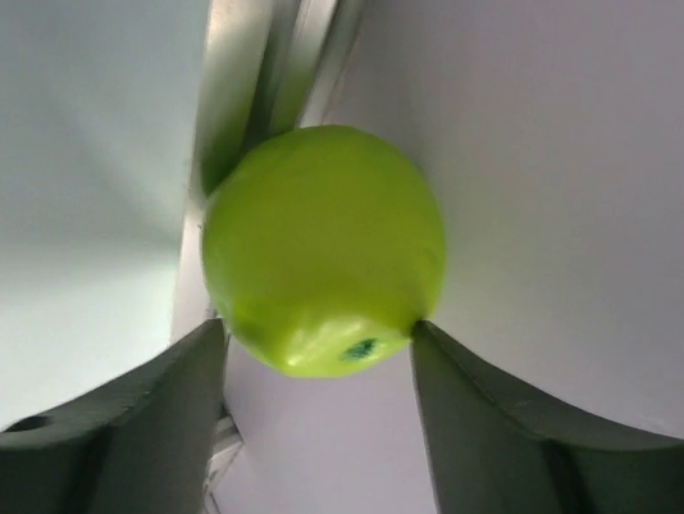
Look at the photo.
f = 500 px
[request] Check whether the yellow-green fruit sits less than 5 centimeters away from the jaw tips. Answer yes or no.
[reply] Yes.
